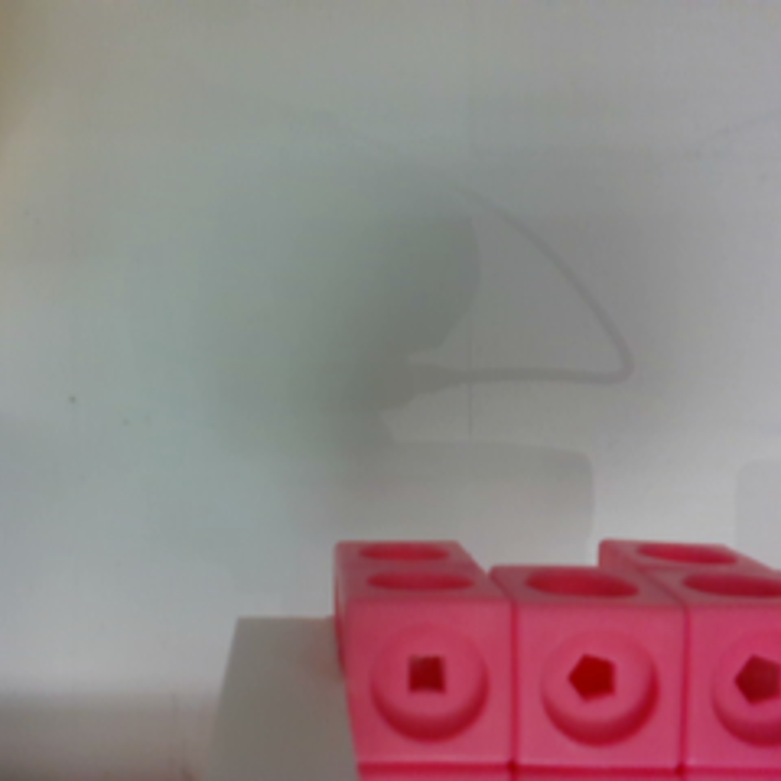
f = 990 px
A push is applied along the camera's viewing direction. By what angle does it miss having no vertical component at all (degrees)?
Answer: approx. 81 deg
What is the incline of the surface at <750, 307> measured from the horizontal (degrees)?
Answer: approx. 0 deg
